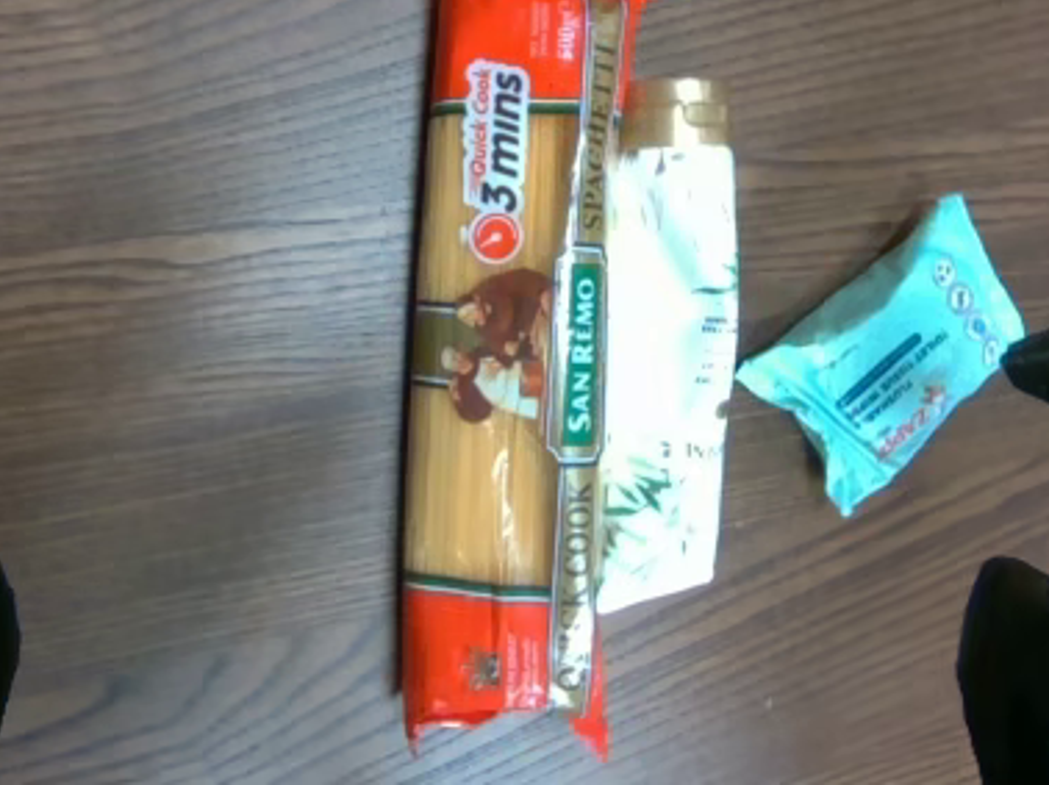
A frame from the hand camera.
Question: would the mint-green packet be more than 3.9 inches across
Answer: No.

Question: How far away from the viewer does the mint-green packet sit?
Answer: 15.3 inches.

